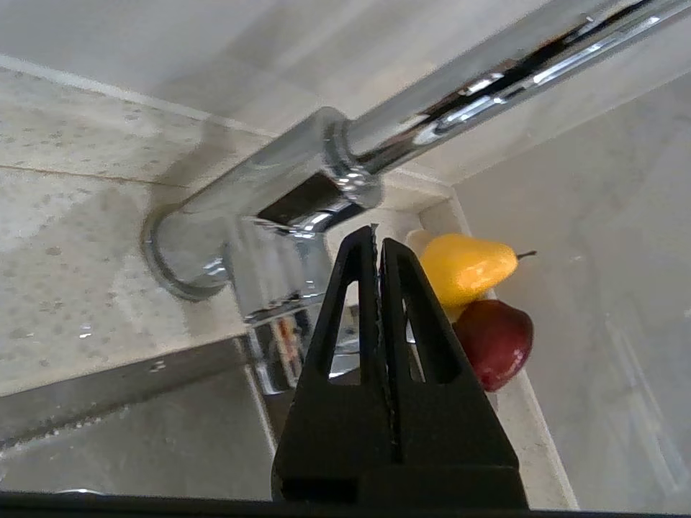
Please determine how far apart the lever at 276,287 and point 627,484 are. Measure in meters. Answer: 0.466 metres
What's the spatial distance between point 667,157 and point 104,230? Measure in meters. Answer: 0.482 metres
What's the depth to point 594,250? Measure in meters. Answer: 0.483 metres
what depth is point 99,188 at
Measure in meters. Answer: 0.223 metres
Quick one: point 90,153 nearer the lens than point 627,148? (Y/N) Answer: Y
How far back from the lever at 276,287 is point 627,484 along the optical axis? Measure in meters. Answer: 0.273 metres
